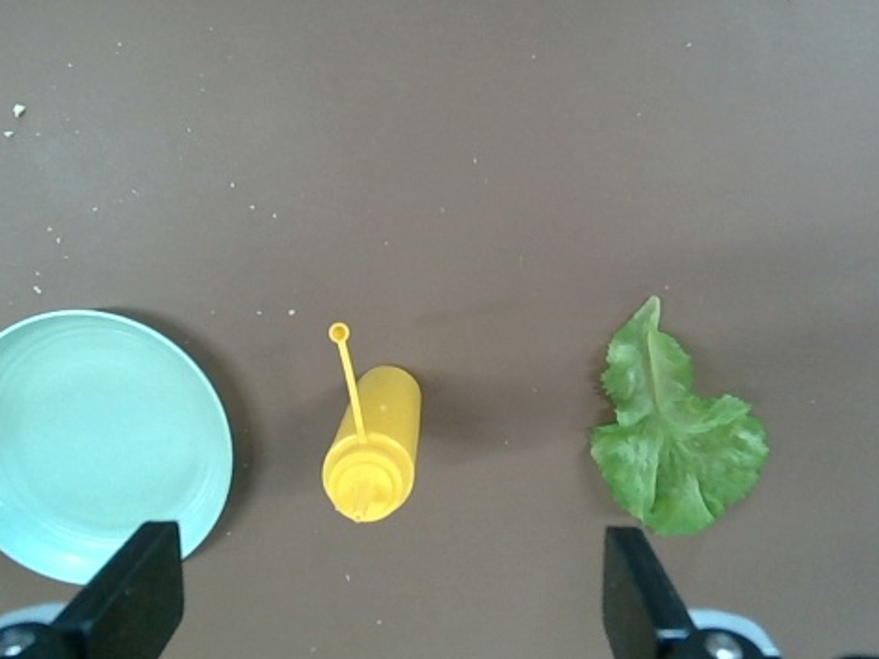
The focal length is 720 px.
Prompt: Pulling the mint-green plate at pixel (x=90, y=431) to centre it in the picture: is the trailing edge its left or right side?
A) right
B) left
Response: B) left

Prompt: If this photo were placed immediately to the right of another photo, would the mint-green plate at pixel (x=90, y=431) be closer to the join than to this photo's outer edge?
A) yes
B) no
Response: A) yes

